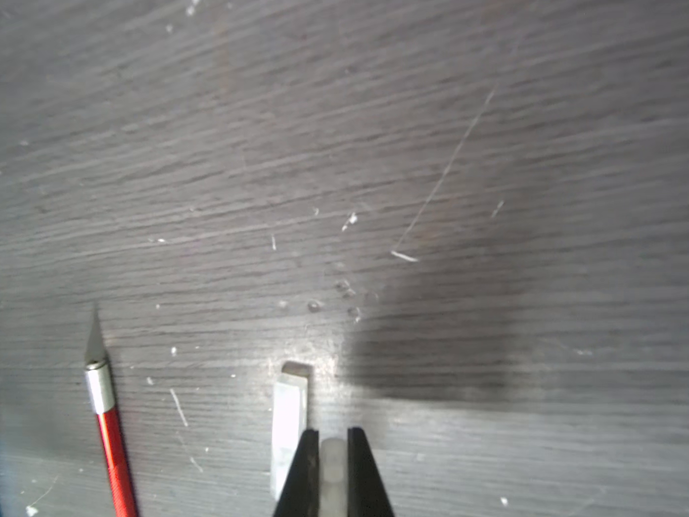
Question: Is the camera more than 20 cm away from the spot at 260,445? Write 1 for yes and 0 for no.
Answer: 0

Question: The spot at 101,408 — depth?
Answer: 14.2 cm

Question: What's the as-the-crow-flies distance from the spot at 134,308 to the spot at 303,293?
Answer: 7.3 cm

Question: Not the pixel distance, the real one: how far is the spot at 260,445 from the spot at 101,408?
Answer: 7.4 cm

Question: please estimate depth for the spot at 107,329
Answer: 13.7 cm

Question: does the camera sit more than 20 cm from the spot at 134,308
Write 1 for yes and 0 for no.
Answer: 0

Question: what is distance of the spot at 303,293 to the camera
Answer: 10.7 cm

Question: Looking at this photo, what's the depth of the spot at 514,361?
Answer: 9.4 cm

